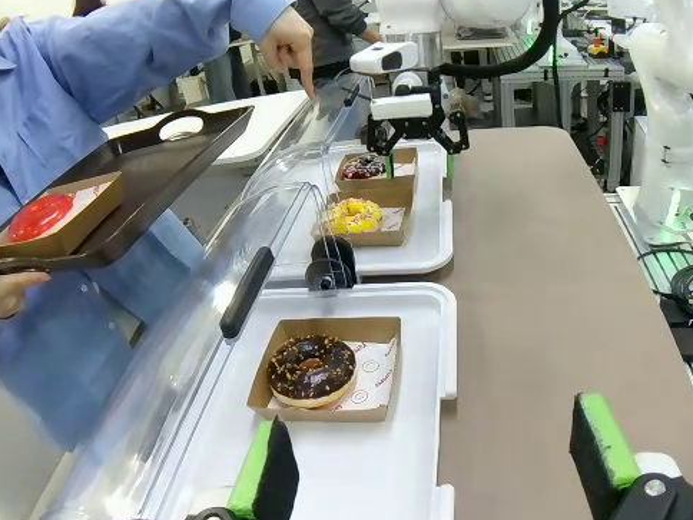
Now determine: point [393, 282] or point [626, 380], which is farther from the camera?

point [393, 282]

Identify whichever of point [183, 467] and point [17, 108] lies farther from the camera.

point [17, 108]

What distance is point [413, 453] from the camera at? A rough figure will do.

44 centimetres

Camera-wise, point [385, 479] or point [669, 490], which is closer?

point [669, 490]

How far is it from point [626, 380] over to point [17, 108]? A rough figure will do.

80 centimetres

Please determine how far apart point [413, 453] and point [669, 490] are. A rough figure will do.

38 centimetres

